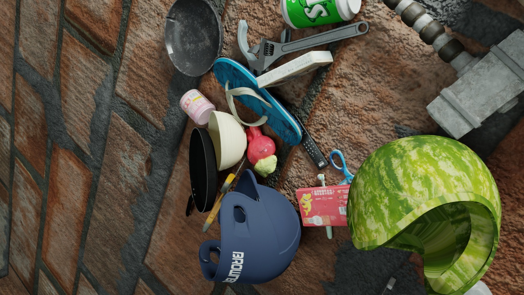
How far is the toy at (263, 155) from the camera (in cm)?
92.0
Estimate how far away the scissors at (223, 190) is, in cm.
90.5
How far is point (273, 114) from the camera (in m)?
0.844
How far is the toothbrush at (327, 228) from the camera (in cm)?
86.4
